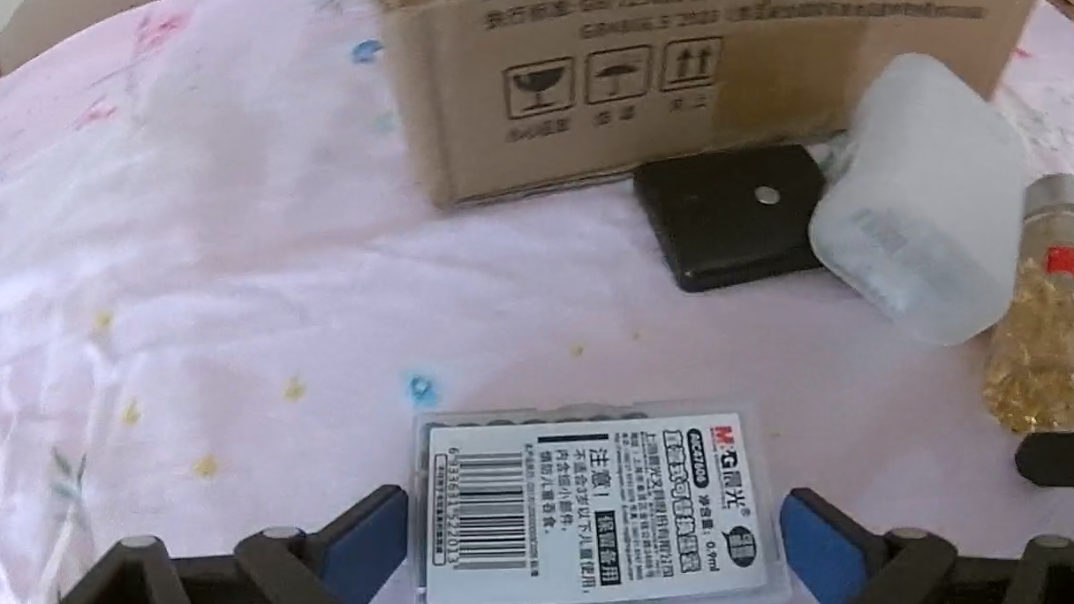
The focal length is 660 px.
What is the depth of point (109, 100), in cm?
24.5
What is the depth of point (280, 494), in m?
0.153
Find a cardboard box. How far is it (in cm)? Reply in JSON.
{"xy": [693, 64], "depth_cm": 18.8}
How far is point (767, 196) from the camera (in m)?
0.208
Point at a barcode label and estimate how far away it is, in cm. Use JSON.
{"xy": [592, 514], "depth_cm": 14.7}
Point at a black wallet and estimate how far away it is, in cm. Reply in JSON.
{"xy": [734, 222], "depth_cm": 20.1}
